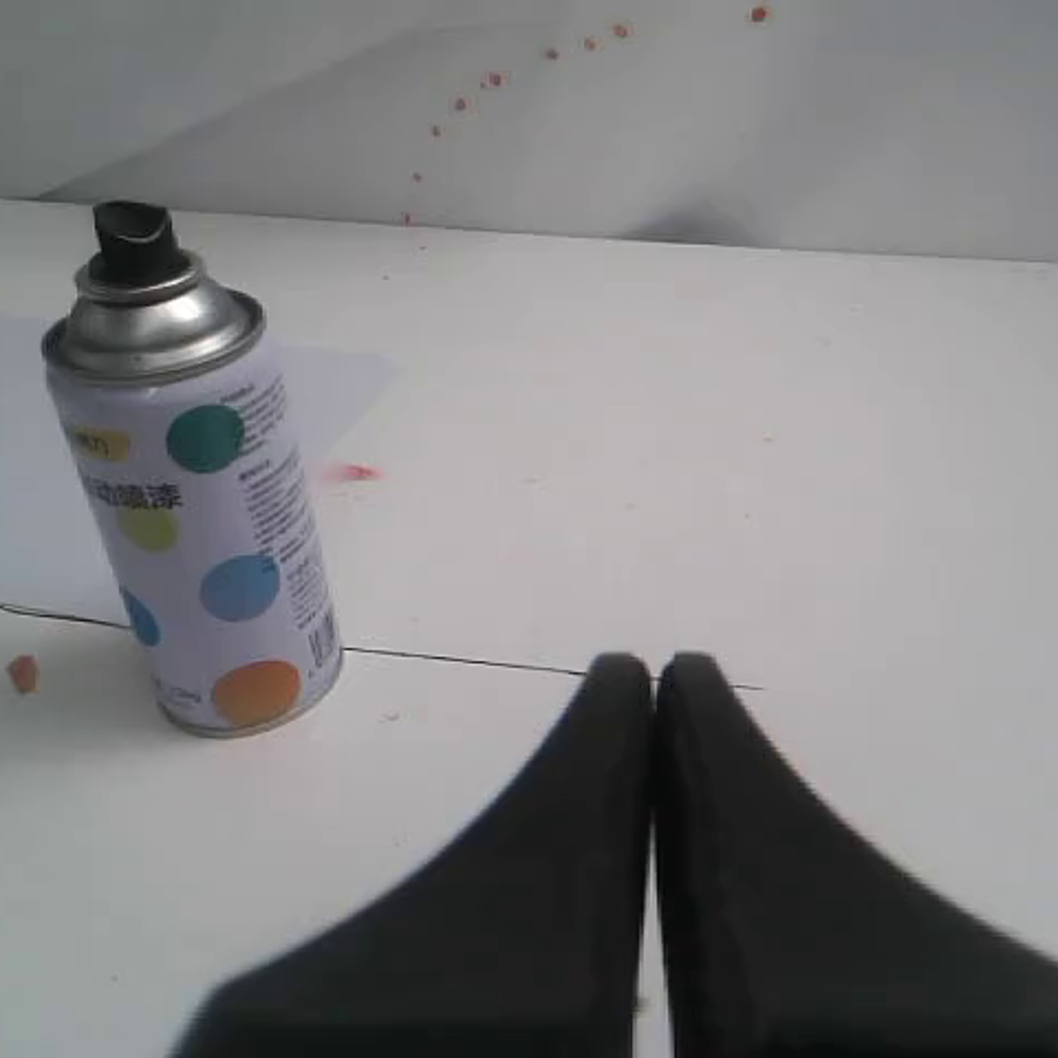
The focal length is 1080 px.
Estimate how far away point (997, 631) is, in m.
0.401
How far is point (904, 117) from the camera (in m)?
0.649
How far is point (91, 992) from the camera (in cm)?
28.6
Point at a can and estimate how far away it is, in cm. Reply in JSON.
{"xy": [197, 530], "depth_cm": 31.0}
